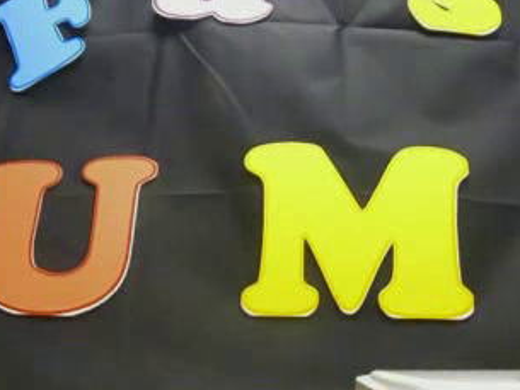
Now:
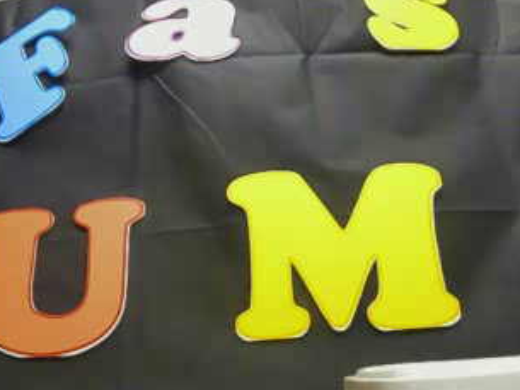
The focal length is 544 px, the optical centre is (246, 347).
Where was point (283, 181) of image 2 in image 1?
[305, 153]
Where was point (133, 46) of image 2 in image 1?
[161, 3]
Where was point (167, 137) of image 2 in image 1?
[188, 97]
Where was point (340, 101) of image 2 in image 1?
[371, 77]
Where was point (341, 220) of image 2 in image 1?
[361, 200]
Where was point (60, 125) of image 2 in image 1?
[77, 77]
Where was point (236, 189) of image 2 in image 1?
[254, 158]
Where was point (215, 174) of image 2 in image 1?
[234, 140]
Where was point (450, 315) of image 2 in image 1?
[463, 309]
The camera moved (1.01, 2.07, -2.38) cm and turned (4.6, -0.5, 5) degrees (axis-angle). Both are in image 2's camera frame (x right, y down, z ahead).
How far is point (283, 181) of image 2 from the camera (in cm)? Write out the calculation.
Match in image 1: (305, 153)
Lens distortion: too large to triangulate
Depth by eye: about 78.3 cm
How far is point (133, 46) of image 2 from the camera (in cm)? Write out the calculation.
Match in image 1: (161, 3)
Lens distortion: too large to triangulate
Depth by eye: about 83.3 cm
